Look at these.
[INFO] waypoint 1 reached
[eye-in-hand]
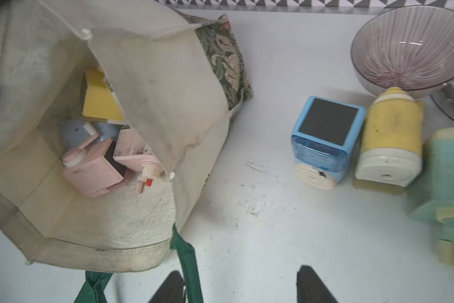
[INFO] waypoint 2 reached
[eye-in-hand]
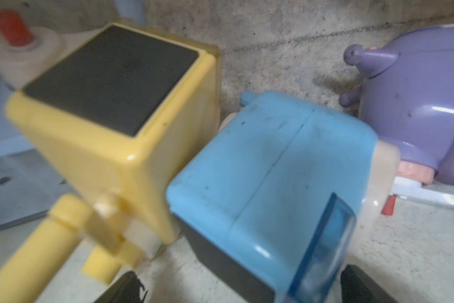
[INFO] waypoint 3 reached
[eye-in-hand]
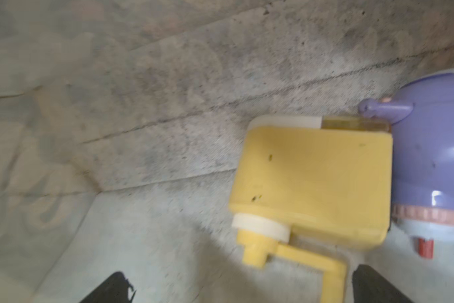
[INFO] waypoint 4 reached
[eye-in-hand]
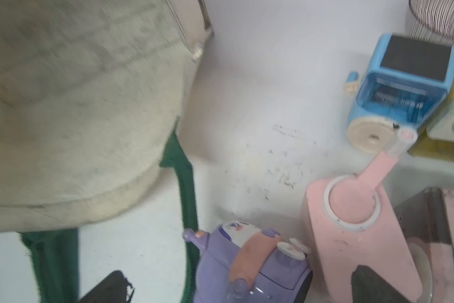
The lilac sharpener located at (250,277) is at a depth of 5.1in.
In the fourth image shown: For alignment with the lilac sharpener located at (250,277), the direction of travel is right.
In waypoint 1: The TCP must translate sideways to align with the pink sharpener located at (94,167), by 7.6in left.
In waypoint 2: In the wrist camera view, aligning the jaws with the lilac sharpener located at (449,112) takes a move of 4.0in right and 2.2in up.
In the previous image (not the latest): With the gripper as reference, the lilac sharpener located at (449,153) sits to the right.
